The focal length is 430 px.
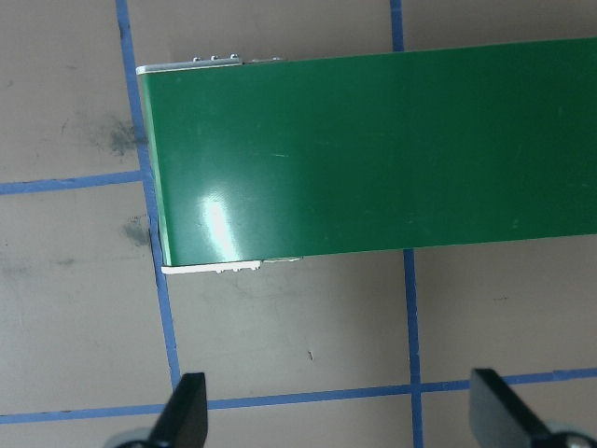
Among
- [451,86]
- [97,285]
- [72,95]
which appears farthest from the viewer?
[97,285]

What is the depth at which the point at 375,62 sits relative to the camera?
328 mm

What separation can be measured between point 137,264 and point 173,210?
110 millimetres

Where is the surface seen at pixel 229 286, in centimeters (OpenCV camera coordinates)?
(-7.3, 6.4, 42.4)

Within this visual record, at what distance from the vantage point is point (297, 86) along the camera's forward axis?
1.085 ft

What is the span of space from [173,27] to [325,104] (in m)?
0.168

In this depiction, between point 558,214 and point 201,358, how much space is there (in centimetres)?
35.1

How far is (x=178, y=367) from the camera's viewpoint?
438mm

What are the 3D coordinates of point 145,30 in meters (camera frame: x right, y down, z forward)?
(-0.143, -0.173, 0.389)

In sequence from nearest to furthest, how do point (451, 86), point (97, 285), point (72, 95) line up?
1. point (451, 86)
2. point (72, 95)
3. point (97, 285)

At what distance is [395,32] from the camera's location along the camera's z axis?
387mm

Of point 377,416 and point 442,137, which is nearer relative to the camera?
point 442,137

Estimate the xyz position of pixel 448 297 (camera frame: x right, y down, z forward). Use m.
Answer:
(0.142, 0.074, 0.423)

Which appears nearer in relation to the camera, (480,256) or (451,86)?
(451,86)

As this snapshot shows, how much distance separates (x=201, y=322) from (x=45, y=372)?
0.173 m

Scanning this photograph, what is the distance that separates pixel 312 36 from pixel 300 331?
280 millimetres

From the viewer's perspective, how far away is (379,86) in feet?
1.084

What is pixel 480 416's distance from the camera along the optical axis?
0.137 m

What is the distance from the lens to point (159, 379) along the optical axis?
0.440 metres

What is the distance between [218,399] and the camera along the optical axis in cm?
44.2

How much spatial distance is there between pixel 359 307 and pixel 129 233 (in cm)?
23.6

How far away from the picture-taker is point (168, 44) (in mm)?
391

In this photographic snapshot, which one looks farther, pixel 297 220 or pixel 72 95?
pixel 72 95
